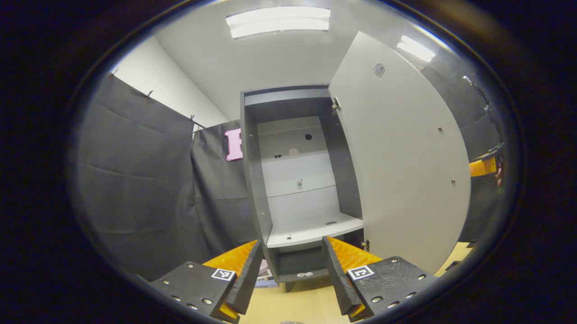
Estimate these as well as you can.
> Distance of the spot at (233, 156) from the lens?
1.185 m, roughly.
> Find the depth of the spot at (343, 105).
0.470 m from the camera.
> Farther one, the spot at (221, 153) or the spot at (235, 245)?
The spot at (221, 153), it's more distant.
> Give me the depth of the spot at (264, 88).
I'd estimate 0.550 m.
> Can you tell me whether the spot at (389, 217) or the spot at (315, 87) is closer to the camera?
The nearer one is the spot at (389, 217).
